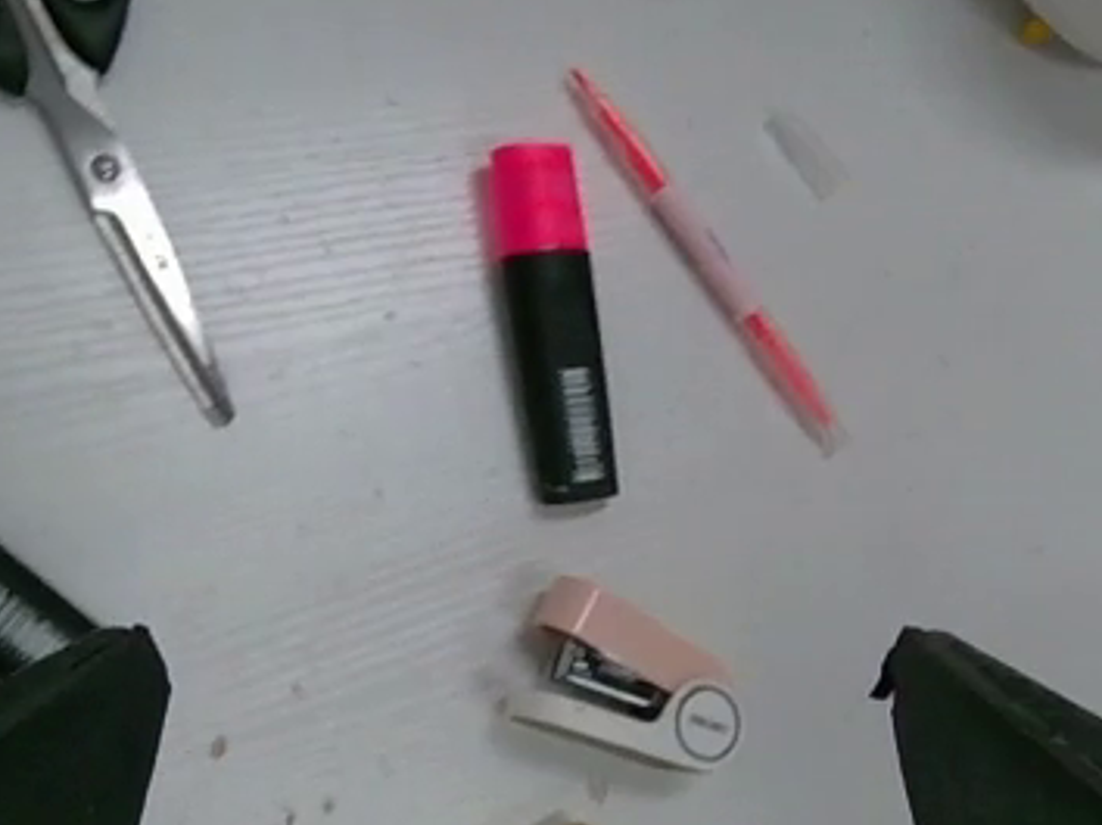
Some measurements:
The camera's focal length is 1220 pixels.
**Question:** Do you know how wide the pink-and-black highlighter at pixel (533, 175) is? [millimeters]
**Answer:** 24

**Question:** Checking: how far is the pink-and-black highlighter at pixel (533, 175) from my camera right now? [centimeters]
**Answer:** 35

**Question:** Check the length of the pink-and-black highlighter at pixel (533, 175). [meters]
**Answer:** 0.10

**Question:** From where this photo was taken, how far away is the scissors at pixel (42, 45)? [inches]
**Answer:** 12

